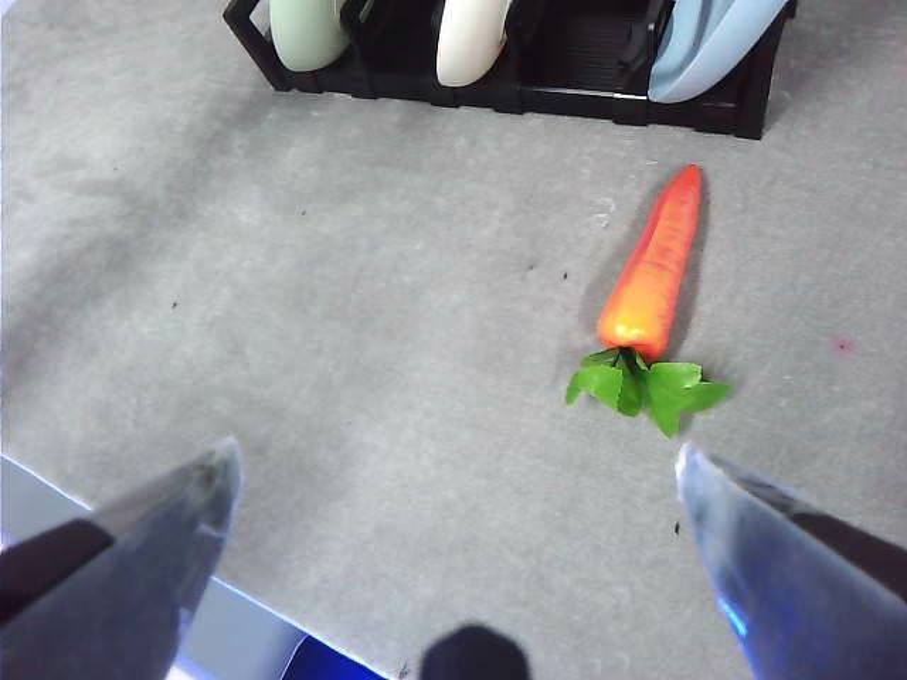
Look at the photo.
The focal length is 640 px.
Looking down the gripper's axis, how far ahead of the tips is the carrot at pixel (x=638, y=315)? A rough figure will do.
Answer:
0.22 meters
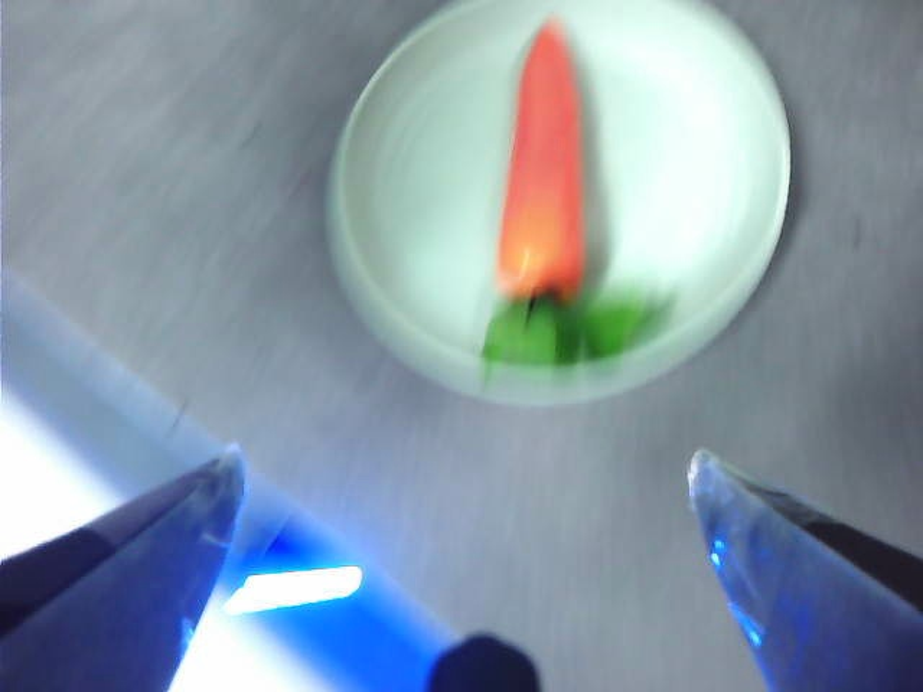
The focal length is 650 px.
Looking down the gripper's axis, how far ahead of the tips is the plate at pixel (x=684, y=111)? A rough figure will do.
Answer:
0.20 meters
